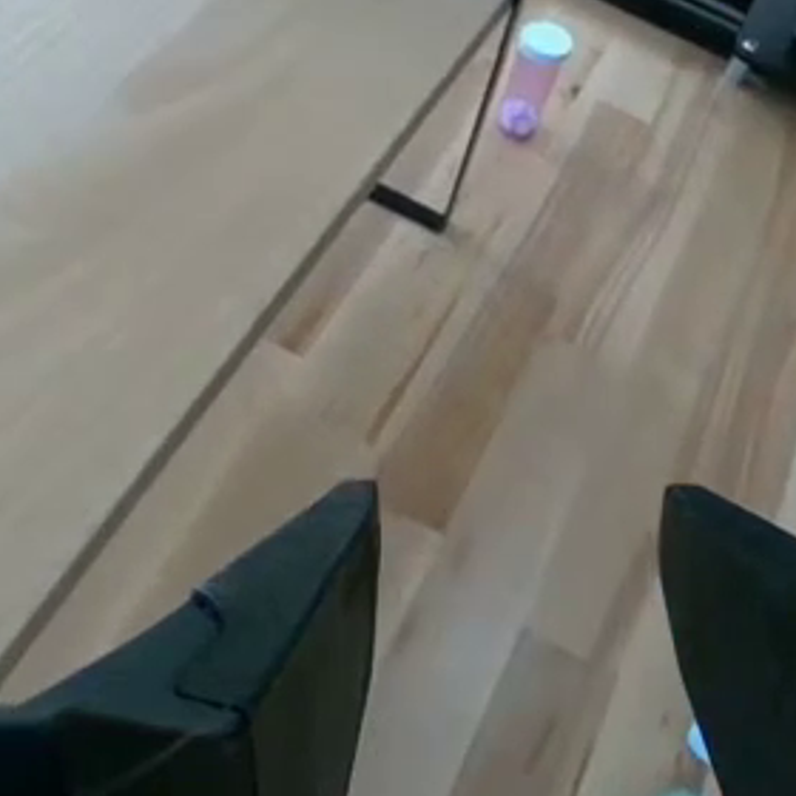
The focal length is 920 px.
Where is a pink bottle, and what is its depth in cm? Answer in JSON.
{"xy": [544, 44], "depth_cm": 46.1}
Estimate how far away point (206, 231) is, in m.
0.255
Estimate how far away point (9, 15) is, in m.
0.284
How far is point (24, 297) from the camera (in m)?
0.234
